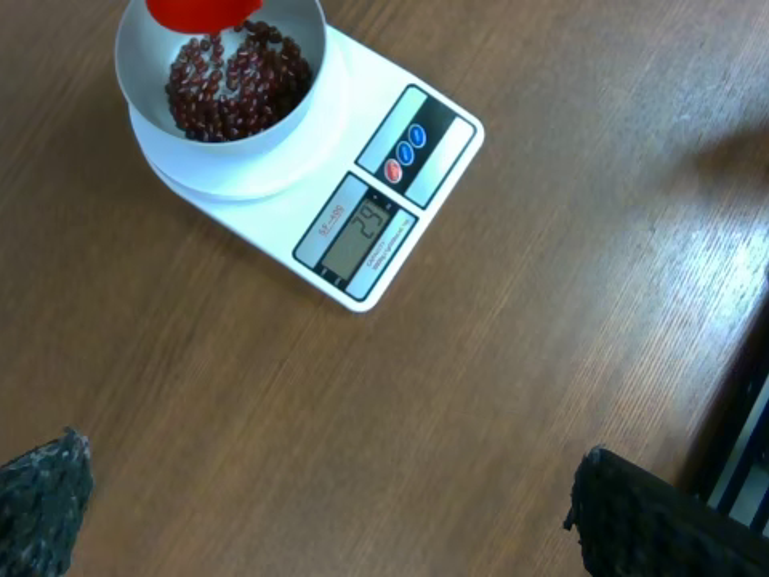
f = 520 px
For this frame, decide whether the end effector is aligned with the scale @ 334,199 to within 34 mm. (Y/N)
Y
Distance of the display @ 369,218 from the gripper fingertips in mm?
255
Looking down the gripper's axis, how far ahead of the tips is the scale in mm?
256
